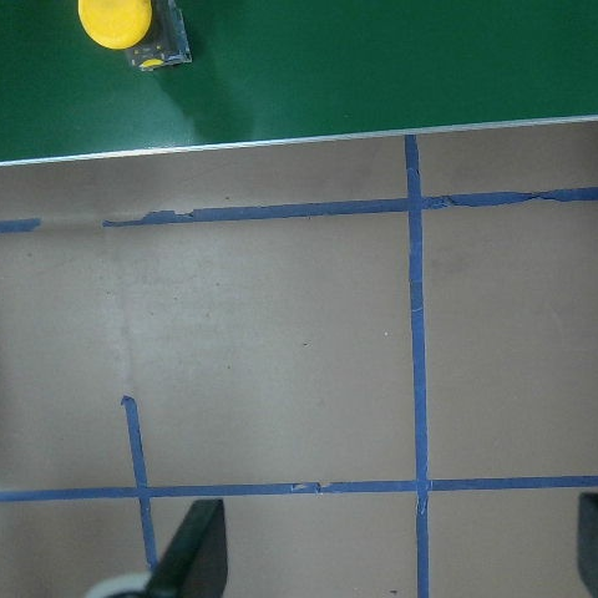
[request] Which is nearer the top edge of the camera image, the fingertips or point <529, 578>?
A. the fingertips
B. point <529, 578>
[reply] A. the fingertips
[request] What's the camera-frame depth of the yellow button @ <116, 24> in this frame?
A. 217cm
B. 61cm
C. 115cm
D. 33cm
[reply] D. 33cm
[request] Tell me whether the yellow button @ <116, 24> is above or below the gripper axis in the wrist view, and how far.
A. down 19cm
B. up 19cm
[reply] B. up 19cm
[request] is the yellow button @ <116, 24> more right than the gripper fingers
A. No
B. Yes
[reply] A. No
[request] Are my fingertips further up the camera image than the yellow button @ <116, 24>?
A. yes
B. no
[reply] B. no
